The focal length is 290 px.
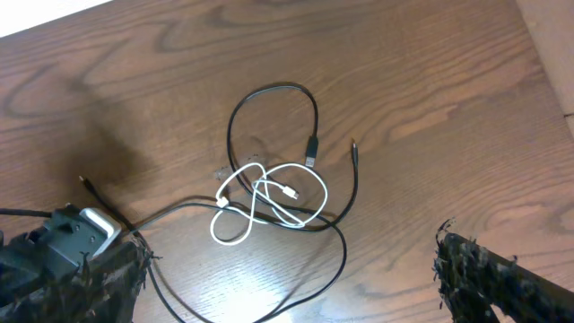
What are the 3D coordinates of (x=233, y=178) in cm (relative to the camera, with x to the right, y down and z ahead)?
(-7.5, 2.8, 43.2)

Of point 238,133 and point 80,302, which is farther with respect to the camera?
point 238,133

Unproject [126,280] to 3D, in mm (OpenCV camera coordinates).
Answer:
(-47, 35, 85)

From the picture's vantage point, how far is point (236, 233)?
429mm

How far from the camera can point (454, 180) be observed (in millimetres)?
445

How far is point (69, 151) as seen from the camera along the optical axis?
1.393 feet

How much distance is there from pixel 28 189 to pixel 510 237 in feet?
2.384

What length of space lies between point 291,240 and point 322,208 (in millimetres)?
67

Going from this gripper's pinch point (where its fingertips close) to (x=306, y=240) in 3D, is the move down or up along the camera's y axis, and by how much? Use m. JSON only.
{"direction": "down", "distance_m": 0.085}

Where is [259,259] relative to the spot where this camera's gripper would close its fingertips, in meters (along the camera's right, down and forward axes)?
(-0.036, 0.112, 0.333)

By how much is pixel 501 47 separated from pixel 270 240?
474mm

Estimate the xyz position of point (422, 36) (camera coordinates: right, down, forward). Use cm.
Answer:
(21.8, -19.5, 45.4)

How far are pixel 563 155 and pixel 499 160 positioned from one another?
0.105m

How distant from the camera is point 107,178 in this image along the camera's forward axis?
0.425m

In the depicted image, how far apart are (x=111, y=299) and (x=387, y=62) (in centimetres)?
46.5

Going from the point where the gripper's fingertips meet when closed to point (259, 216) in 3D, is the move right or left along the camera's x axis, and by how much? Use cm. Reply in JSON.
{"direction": "left", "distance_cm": 3.6}

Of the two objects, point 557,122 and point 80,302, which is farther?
point 557,122

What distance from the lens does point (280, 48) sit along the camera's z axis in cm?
44.4

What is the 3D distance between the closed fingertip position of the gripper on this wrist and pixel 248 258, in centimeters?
35.4

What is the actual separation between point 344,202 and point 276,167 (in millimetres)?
115

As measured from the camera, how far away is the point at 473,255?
0.259 ft

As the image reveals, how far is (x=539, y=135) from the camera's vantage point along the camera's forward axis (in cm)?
45.4

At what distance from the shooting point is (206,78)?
43.8cm

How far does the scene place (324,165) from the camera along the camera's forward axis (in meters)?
0.438
